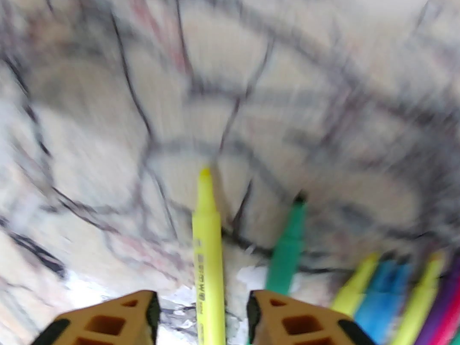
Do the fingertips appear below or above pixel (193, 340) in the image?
above
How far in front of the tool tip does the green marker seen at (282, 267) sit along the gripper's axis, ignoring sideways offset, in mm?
34 mm
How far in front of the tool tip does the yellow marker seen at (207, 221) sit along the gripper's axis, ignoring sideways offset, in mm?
54 mm
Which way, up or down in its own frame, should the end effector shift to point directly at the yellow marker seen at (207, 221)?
down
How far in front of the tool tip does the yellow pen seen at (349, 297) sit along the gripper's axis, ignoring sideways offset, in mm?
14 mm
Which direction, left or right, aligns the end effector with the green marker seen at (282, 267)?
right
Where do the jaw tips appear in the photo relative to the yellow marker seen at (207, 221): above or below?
below
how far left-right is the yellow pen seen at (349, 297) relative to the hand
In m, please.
right: 0.079 m
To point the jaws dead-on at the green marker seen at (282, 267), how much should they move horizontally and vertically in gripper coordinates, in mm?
right: 39 mm, down: 40 mm
